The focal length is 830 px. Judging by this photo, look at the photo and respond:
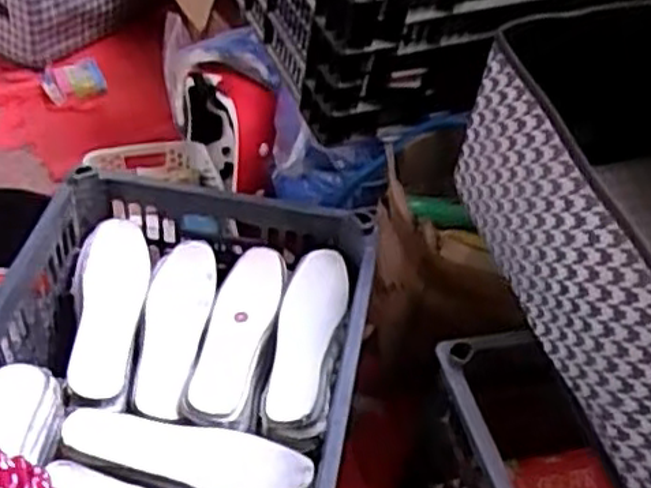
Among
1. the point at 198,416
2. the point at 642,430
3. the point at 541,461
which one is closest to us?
the point at 642,430

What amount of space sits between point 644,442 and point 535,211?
211 millimetres

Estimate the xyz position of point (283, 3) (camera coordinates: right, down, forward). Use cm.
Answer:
(-5.7, -29.0, 104.6)

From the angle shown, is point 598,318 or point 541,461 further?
point 541,461

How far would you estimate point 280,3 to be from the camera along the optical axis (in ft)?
3.433

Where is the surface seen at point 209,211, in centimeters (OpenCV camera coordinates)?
(-13.2, -3.4, 92.2)

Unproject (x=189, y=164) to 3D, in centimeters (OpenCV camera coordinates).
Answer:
(-21.8, -12.2, 130.0)

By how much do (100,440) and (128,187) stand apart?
30.8 cm

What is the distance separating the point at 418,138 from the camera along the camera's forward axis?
1009 millimetres

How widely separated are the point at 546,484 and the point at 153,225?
0.592m

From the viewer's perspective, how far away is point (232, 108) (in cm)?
121.7

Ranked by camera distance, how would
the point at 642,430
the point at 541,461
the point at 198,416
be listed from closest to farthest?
1. the point at 642,430
2. the point at 198,416
3. the point at 541,461

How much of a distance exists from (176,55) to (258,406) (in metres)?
0.771

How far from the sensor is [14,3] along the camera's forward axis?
163.1 centimetres

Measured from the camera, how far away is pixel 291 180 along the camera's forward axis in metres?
1.112

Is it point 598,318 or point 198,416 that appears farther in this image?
point 198,416

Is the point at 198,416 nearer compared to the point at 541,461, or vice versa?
the point at 198,416

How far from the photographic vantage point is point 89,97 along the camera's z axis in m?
1.551

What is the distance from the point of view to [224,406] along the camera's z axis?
77.4 centimetres

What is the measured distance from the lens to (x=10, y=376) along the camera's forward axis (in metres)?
0.755

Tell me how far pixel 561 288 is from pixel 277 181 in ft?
1.674

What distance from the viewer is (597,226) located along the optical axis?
0.658 metres

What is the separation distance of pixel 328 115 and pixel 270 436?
379 mm
